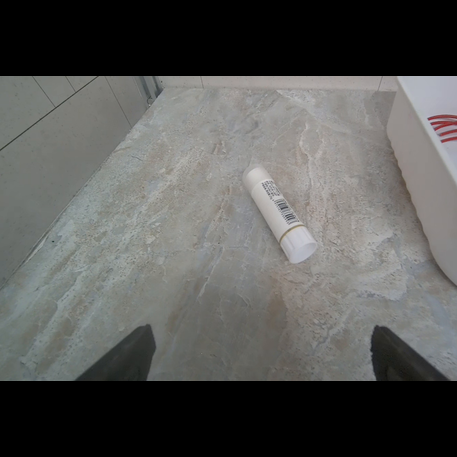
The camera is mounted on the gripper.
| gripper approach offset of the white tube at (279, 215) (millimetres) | 100 |
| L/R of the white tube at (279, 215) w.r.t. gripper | right |
